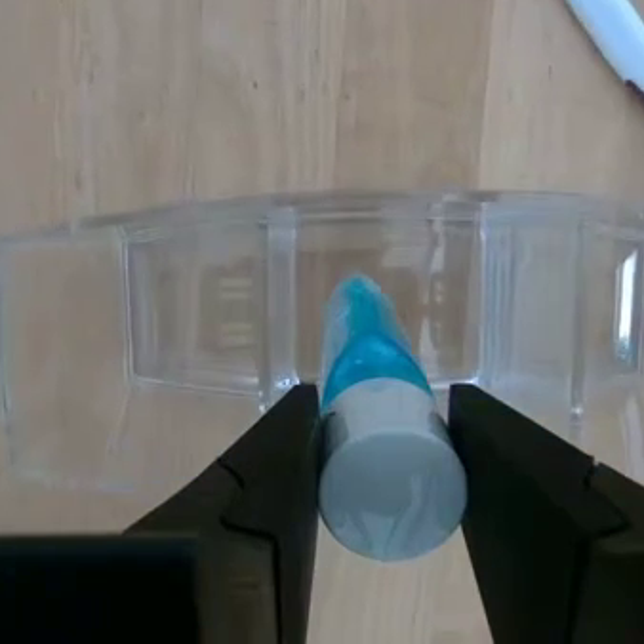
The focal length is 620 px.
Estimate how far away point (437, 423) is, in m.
0.09
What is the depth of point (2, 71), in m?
0.20
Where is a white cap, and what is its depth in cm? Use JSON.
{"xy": [393, 494], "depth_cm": 8.5}
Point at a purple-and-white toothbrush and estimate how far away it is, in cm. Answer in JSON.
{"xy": [601, 6], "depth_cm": 19.2}
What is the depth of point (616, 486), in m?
0.07
